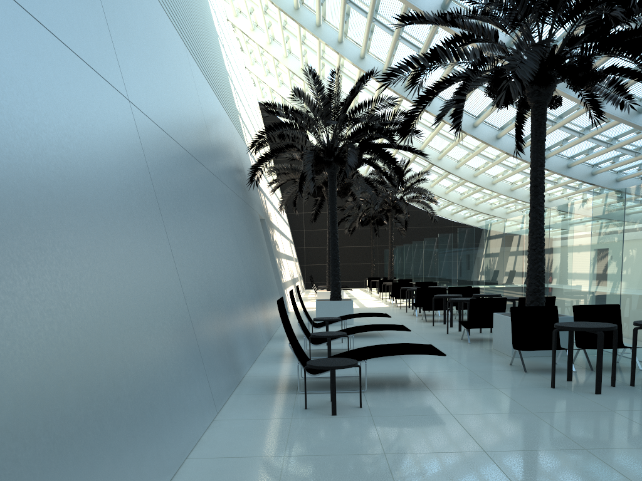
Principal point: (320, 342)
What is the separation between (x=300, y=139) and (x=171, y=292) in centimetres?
986

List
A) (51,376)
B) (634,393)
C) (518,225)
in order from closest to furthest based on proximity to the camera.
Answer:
(51,376) → (634,393) → (518,225)

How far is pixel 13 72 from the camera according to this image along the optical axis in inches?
123

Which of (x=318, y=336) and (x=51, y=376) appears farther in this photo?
(x=318, y=336)

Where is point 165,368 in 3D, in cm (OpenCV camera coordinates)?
(-128, 22, 450)

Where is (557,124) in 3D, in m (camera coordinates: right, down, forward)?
(7.33, -6.73, 16.93)

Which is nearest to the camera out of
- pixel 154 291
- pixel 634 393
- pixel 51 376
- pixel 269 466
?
pixel 51 376

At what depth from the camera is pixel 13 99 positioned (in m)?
3.05

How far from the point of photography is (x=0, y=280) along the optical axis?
8.22 feet

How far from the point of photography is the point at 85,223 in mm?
3618

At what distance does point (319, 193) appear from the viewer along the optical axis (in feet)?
65.8

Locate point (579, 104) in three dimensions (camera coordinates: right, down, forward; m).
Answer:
(7.46, -6.85, 15.78)

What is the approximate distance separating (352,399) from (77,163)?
381 centimetres

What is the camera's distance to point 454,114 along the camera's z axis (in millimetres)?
7815

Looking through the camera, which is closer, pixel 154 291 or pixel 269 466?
pixel 269 466

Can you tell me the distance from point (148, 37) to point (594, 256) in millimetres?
7240

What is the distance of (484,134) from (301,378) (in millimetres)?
16181

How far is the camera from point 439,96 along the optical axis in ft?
65.6

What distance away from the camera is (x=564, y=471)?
3999 mm

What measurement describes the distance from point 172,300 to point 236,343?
2.76m

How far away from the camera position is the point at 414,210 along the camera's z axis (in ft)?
127

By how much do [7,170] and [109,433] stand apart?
1522 mm

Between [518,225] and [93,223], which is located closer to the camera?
[93,223]
